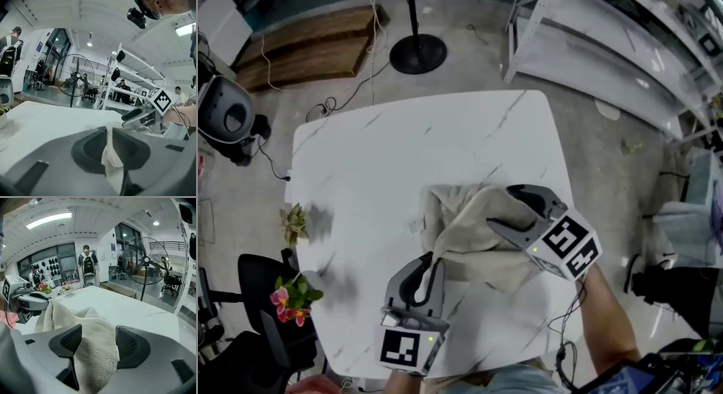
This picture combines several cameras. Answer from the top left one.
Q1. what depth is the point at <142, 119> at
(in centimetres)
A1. 15.8 centimeters

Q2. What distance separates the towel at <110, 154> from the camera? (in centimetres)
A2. 13.6 centimeters

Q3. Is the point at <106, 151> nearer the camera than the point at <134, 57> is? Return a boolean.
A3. true

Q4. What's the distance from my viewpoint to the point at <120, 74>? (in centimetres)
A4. 104.1 centimeters

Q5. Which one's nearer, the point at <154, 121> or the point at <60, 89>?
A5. the point at <154, 121>

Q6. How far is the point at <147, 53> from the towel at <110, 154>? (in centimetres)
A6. 304.7 centimeters

